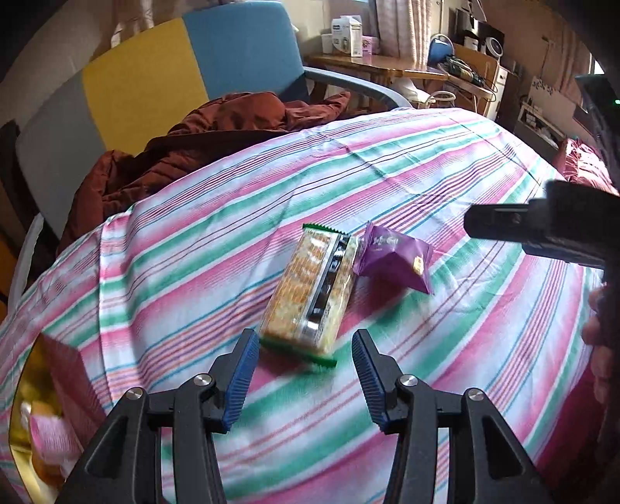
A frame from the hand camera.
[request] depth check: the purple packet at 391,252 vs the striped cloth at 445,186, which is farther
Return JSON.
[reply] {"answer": "striped cloth"}
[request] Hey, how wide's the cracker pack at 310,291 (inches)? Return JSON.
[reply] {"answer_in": 2.0}
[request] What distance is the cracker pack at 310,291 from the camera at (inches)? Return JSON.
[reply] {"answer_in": 6.4}
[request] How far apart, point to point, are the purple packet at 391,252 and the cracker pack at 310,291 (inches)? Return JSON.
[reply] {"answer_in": 2.6}
